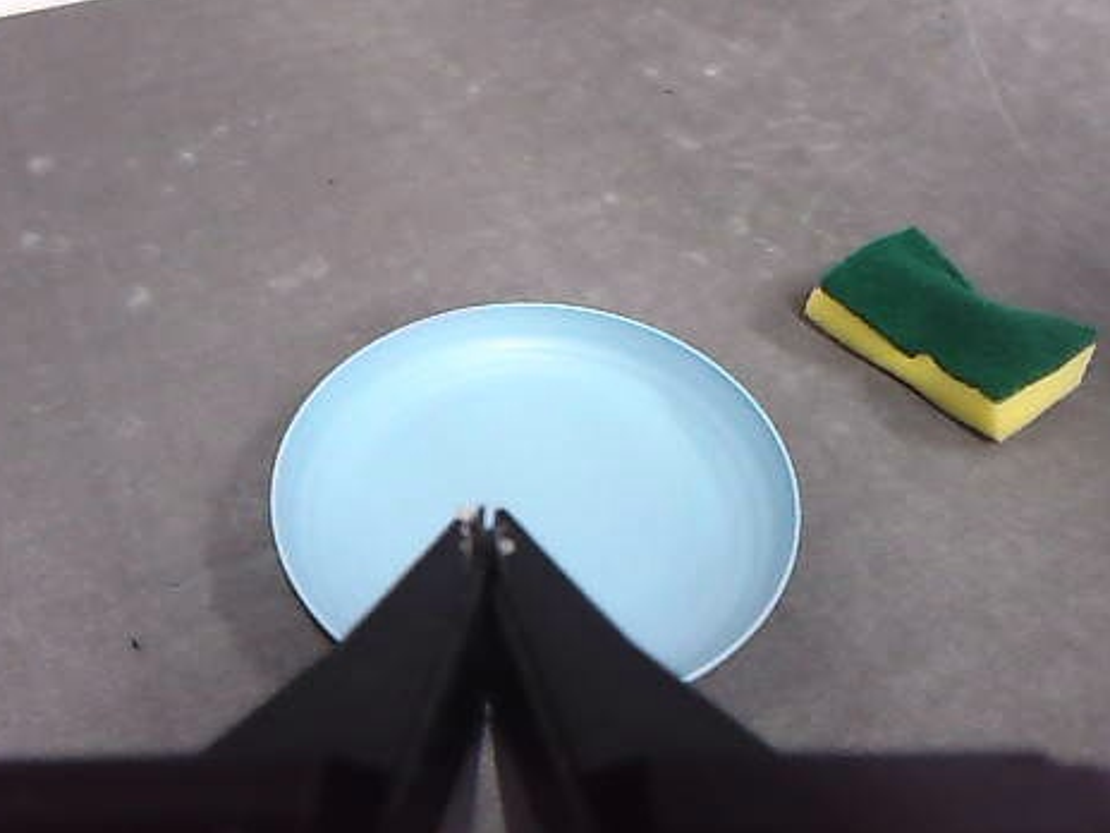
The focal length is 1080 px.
- For a two-finger grasp, how wide is the sponge?
- Around 0.052 meters.
- Give me the depth of the sponge.
- Around 0.457 meters.
